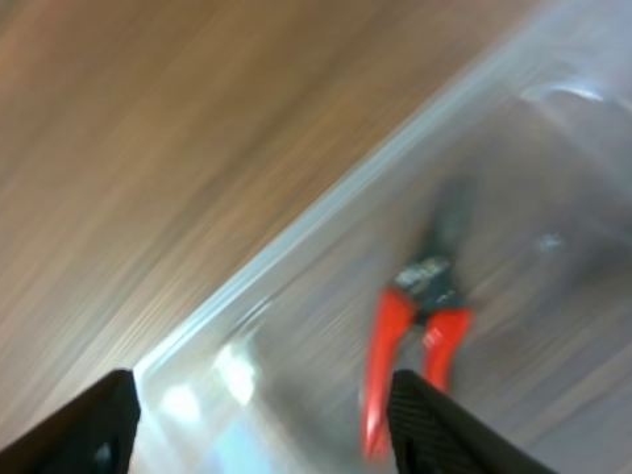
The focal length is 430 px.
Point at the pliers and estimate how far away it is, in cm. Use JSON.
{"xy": [421, 302], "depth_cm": 25.0}
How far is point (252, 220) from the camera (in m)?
0.278
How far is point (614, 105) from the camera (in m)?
0.233
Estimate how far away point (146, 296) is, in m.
0.294
